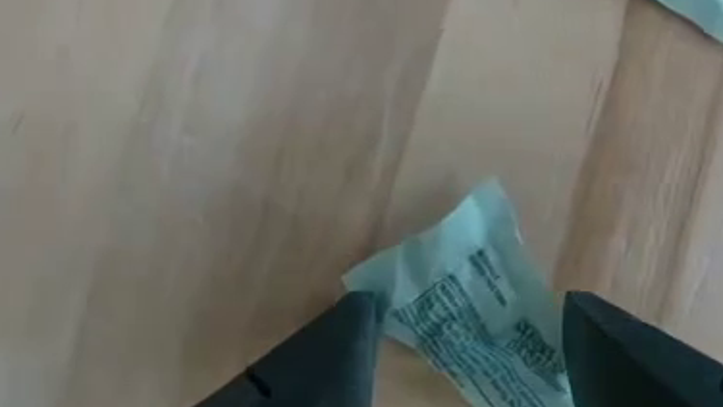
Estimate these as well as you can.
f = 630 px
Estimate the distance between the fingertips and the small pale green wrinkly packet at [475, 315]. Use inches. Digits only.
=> 0.1
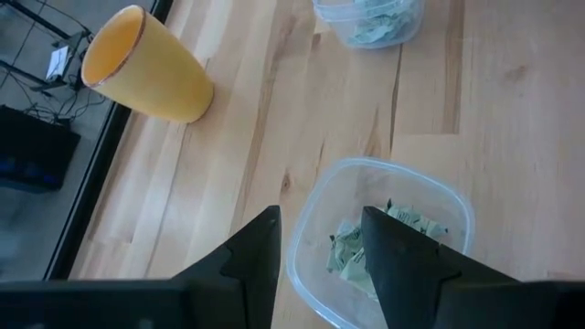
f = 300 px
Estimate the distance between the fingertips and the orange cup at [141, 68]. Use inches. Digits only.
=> 8.9
